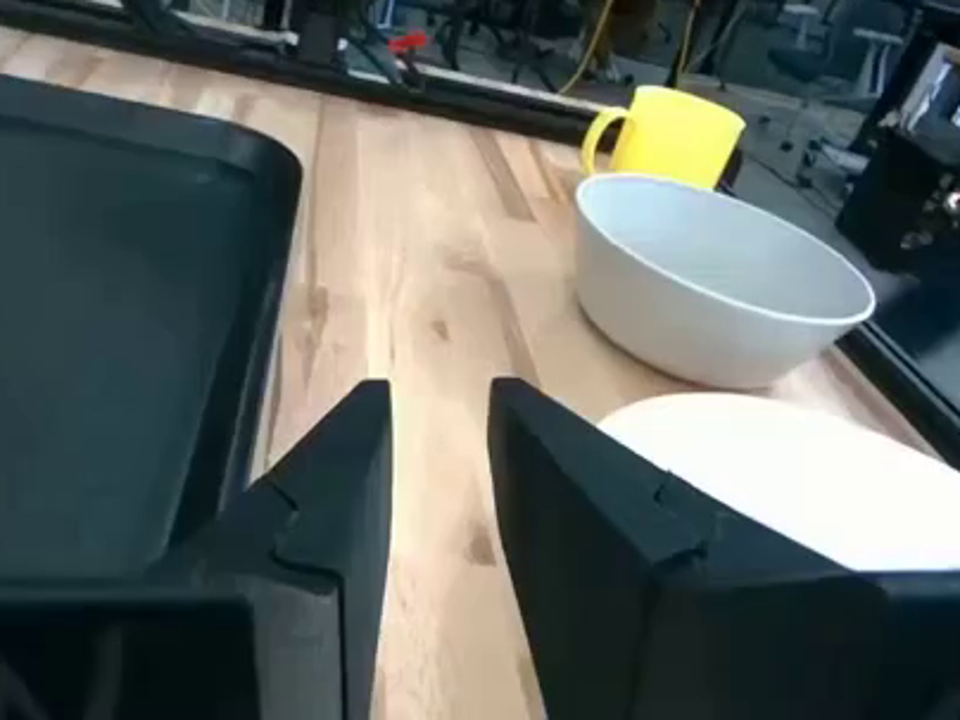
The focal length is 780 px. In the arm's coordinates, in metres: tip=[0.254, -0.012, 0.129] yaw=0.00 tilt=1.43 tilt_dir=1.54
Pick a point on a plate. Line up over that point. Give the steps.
Plate: pixel (840, 495)
Going straight down, the gripper lands: below the image
Gap right in the image ≈ 0.227 m
Gap up in the image ≈ 0.176 m
Image right, in the arm's axes = (cos(yaw), sin(yaw)) = (cos(0.00), sin(0.00)) = (1.000, 0.000)
Image up, in the arm's axes = (-sin(yaw), cos(yaw)) = (0.000, 1.000)
Move = gap right × image right + gap up × image up = 0.227 × (1.000, 0.000) + 0.176 × (0.000, 1.000) = (0.227, 0.176) m
Target = tip + move = (0.254, -0.012) + (0.227, 0.176) = (0.481, 0.164) m
Length of the move = √(0.227² + 0.176²) = 0.287 m
Already lined up (within 0.02 m)? 0.287 ≥ 0.02, so no
